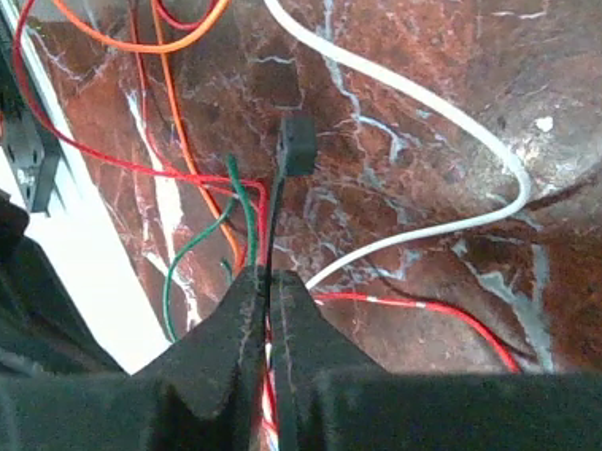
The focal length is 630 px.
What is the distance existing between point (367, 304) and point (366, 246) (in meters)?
0.017

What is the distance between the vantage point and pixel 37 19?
1.115ft

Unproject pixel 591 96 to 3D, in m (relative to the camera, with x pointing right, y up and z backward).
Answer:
(0.055, 0.025, -0.119)

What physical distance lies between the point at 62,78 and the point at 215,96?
5.93 inches

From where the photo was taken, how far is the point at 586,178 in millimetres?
123

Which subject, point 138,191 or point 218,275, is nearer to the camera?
point 218,275

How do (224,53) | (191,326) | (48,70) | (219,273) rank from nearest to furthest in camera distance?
1. (224,53)
2. (219,273)
3. (191,326)
4. (48,70)

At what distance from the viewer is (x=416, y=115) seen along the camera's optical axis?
0.151 meters

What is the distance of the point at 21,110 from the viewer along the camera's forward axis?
35.5cm

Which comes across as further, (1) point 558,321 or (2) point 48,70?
(2) point 48,70

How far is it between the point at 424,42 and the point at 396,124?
0.022 meters

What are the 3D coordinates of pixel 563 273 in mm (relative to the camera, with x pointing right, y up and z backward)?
(54, -10, -131)

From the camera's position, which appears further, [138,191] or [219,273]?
[138,191]

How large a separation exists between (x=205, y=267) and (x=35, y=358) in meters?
0.104

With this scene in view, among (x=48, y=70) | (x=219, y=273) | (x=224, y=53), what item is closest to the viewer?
(x=224, y=53)

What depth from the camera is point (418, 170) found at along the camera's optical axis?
0.155 m

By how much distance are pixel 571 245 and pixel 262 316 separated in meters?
0.065

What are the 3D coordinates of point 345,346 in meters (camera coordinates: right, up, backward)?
(0.007, -0.018, -0.095)

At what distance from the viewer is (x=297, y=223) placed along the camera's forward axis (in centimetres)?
19.5

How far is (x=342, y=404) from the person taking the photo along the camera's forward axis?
33 mm

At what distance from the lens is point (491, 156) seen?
0.453 feet

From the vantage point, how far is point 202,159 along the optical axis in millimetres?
232

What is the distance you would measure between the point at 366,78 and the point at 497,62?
39 millimetres
